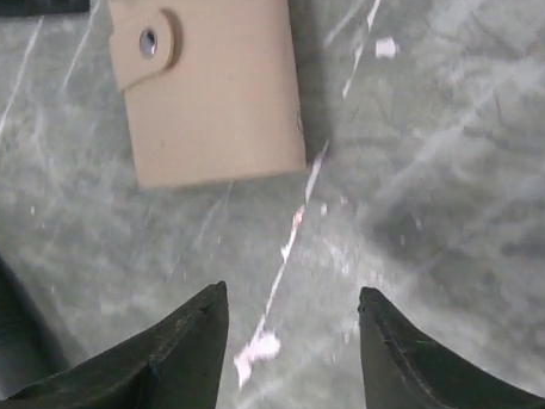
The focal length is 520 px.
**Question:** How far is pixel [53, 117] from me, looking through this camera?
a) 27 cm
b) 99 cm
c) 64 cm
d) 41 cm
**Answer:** a

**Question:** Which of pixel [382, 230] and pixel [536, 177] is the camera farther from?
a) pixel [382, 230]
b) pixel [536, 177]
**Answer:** a

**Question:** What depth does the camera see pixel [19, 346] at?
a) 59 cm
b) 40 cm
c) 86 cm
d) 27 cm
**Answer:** d

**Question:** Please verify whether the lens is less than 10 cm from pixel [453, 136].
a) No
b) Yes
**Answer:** a

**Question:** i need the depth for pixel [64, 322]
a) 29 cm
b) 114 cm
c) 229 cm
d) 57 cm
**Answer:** a

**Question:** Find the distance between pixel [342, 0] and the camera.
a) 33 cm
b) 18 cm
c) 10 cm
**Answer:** b

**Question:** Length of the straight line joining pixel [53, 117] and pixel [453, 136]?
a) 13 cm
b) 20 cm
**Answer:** b

